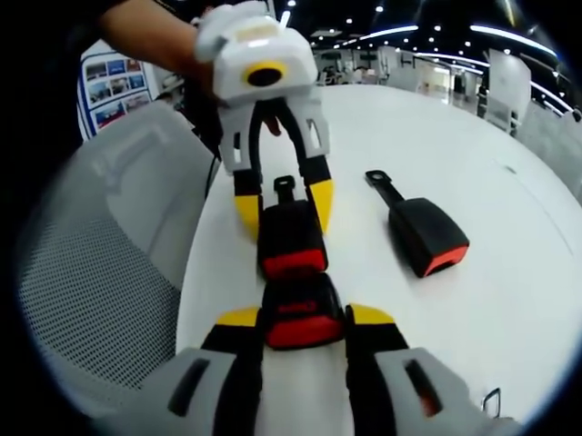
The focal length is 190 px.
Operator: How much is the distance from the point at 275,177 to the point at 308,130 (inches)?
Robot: 5.0 in.
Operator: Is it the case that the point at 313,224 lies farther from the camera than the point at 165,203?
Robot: No.
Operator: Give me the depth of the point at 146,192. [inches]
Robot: 7.4 in.
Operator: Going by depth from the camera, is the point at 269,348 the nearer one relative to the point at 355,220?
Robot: Yes.
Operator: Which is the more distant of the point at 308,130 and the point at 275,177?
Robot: The point at 275,177.
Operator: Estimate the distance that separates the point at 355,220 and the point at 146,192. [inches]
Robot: 10.0 in.
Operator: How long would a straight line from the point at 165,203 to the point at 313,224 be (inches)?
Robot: 8.0 in.
